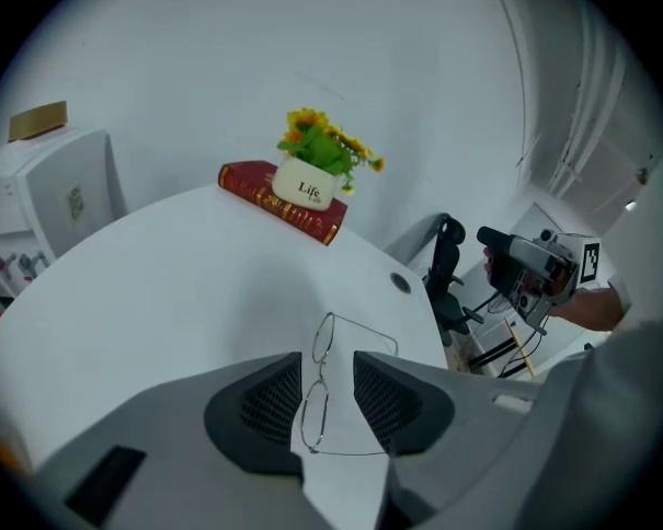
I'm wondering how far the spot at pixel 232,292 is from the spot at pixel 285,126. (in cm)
48
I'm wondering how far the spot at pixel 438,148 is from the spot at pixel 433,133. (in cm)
11
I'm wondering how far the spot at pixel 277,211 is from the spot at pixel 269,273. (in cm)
15
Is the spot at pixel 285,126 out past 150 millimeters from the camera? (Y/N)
Y
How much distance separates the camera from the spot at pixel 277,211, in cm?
31
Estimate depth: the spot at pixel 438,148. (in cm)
64
